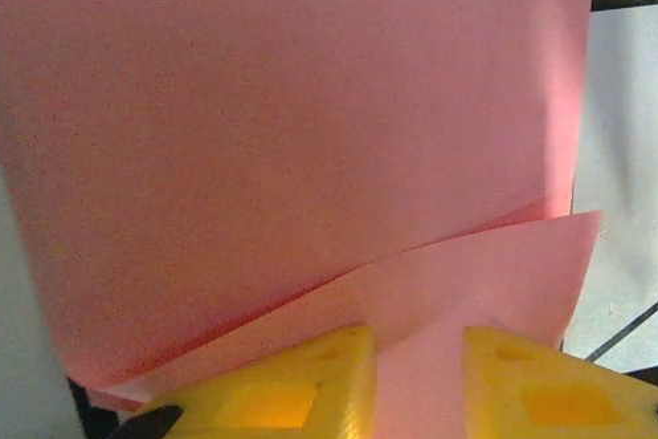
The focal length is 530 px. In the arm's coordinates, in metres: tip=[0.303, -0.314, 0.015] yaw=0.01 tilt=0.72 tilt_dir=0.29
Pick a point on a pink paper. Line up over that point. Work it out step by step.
Pink paper: at (286, 62)
Spot straight below the gripper: (394, 335)
Gap right in the image: about -0.018 m
Gap up in the image: about 0.051 m
Image right, in the arm's axes = (cos(yaw), sin(yaw)) = (cos(0.01), sin(0.01)) = (1.000, 0.010)
Image up, in the arm's axes = (-sin(yaw), cos(yaw)) = (-0.010, 1.000)
Move = gap right * image right + gap up * image up = -0.018 * (1.000, 0.010) + 0.051 * (-0.010, 1.000) = (-0.019, 0.051) m
New position = tip + move = (0.303, -0.314) + (-0.019, 0.051) = (0.284, -0.263) m
Length of the move = sqrt((-0.019)^2 + 0.051^2) = 0.054 m
Lined up before the move (within 0.02 m)? 0.054 >= 0.02, so no
